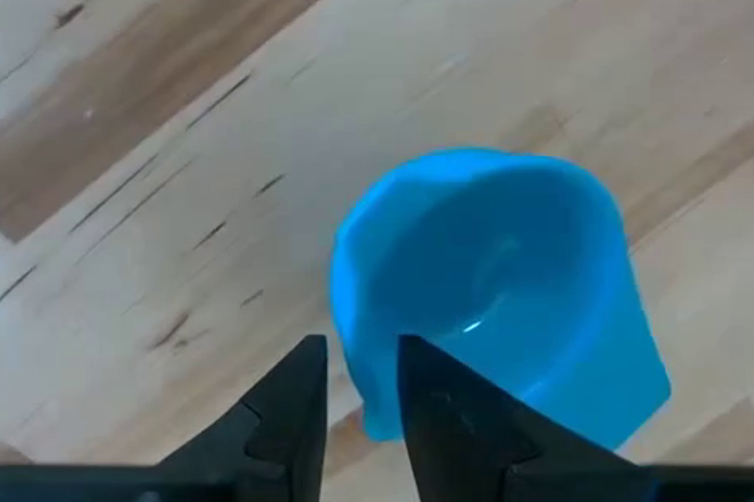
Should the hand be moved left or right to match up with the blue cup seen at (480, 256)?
Right.
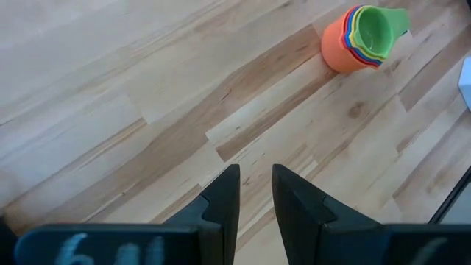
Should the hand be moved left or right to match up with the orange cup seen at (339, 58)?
Right.
